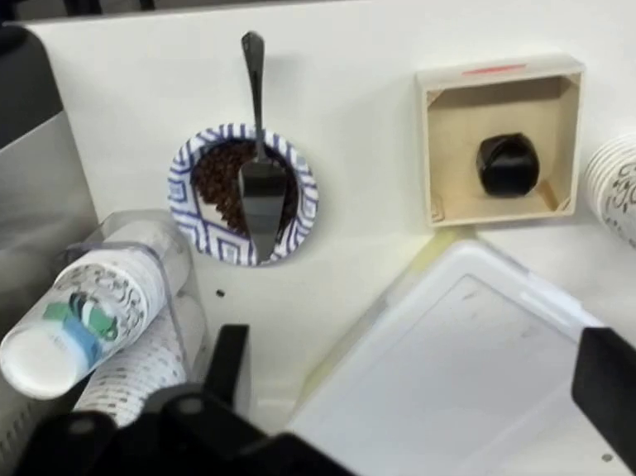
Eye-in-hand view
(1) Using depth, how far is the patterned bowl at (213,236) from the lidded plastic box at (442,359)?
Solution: 28.5 cm.
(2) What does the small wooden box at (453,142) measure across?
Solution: 14.3 cm.
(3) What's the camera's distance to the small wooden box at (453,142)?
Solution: 61.0 cm.
